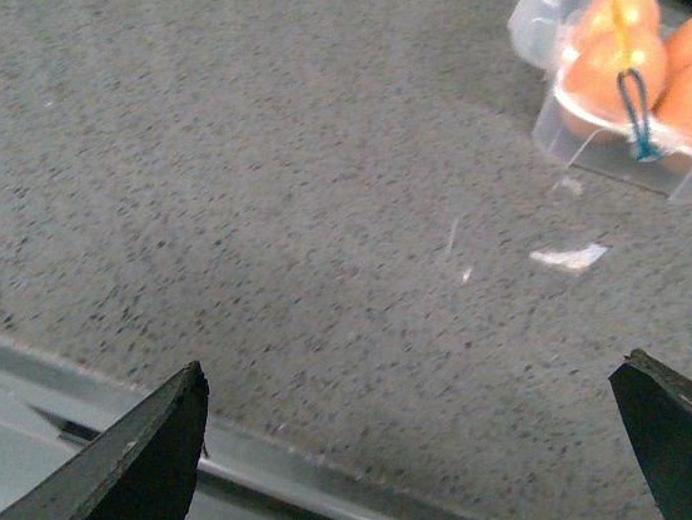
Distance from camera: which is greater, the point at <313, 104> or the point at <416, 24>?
The point at <416, 24>
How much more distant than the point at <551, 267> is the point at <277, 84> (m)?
Approx. 0.057 meters
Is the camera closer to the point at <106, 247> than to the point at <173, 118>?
Yes
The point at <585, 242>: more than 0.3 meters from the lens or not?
No
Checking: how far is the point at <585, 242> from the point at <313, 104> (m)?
Approx. 0.151 meters
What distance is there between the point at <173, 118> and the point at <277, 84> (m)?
Approx. 0.059 meters
